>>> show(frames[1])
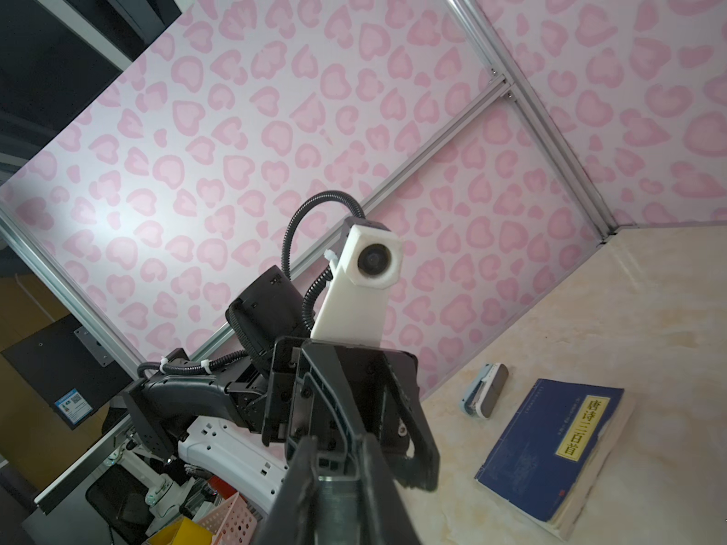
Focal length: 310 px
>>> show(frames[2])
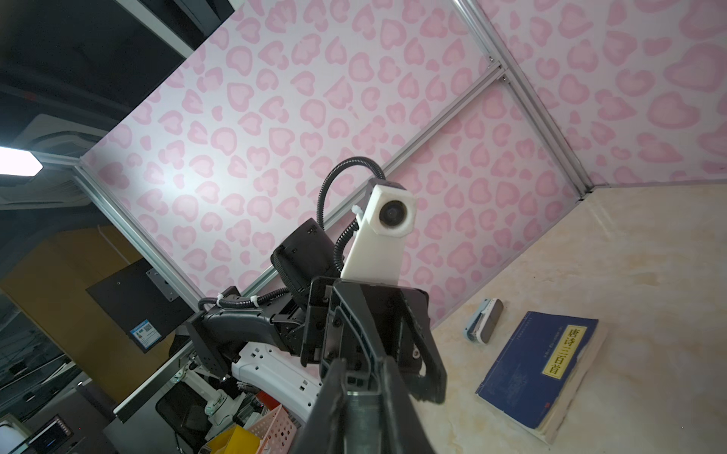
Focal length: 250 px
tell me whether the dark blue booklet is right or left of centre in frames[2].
Right.
